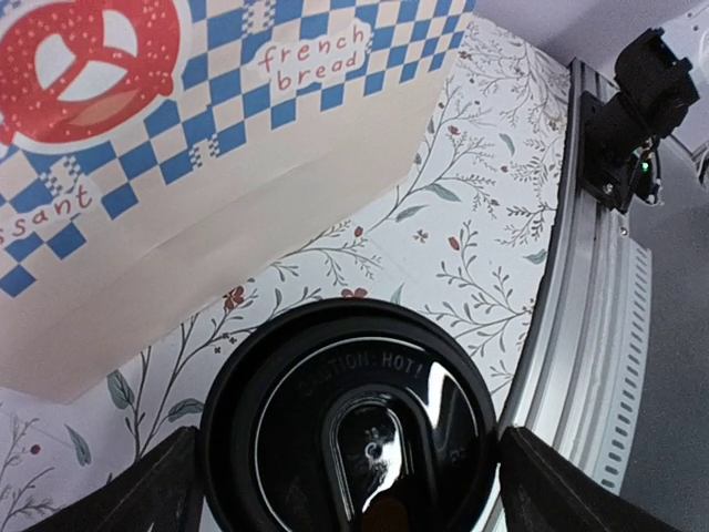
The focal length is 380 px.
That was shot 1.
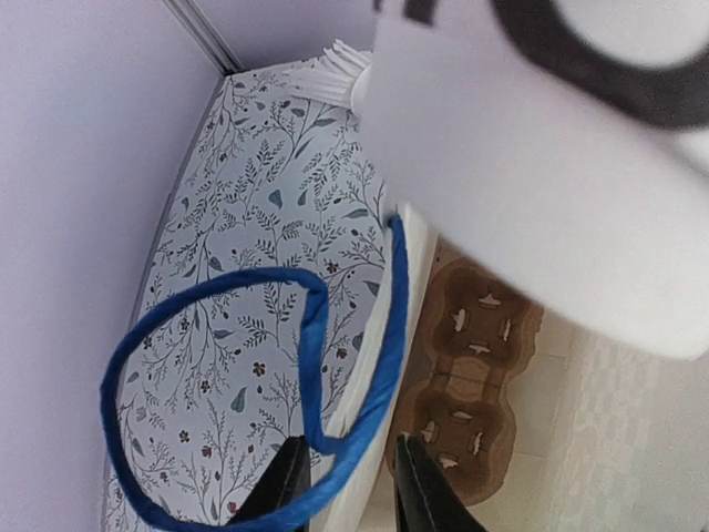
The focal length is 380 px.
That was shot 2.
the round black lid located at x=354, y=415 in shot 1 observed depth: 0.089 m
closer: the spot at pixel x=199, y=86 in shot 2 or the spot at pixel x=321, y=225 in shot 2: the spot at pixel x=321, y=225 in shot 2
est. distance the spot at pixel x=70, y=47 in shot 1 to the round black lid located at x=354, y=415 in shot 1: 0.113 m
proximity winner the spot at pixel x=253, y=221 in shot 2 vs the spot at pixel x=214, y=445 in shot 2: the spot at pixel x=214, y=445 in shot 2
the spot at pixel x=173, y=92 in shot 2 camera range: 0.560 m
